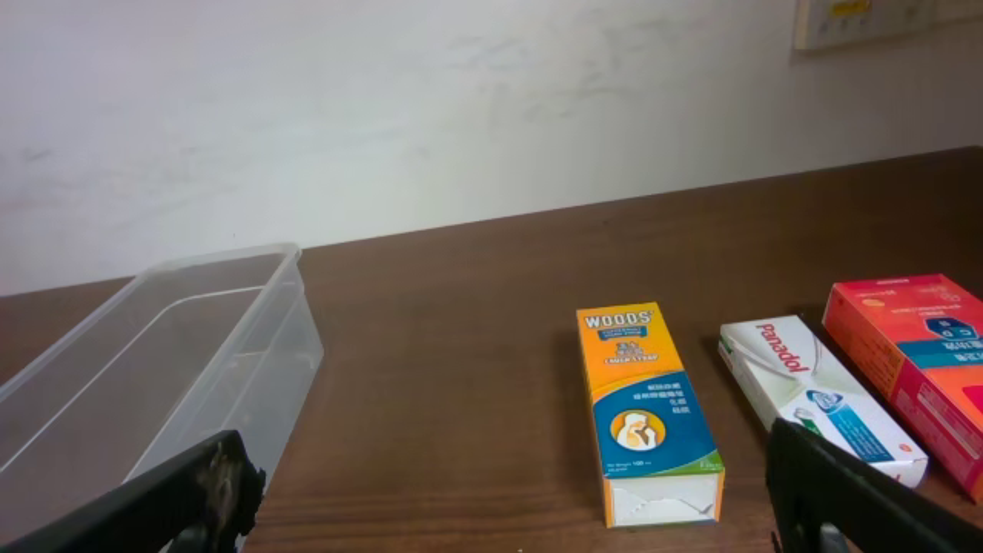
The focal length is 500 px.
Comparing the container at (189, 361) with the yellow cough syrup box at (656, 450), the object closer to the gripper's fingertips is the yellow cough syrup box.
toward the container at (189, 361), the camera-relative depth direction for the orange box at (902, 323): farther
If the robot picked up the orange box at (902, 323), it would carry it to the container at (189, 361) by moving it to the left in the frame.
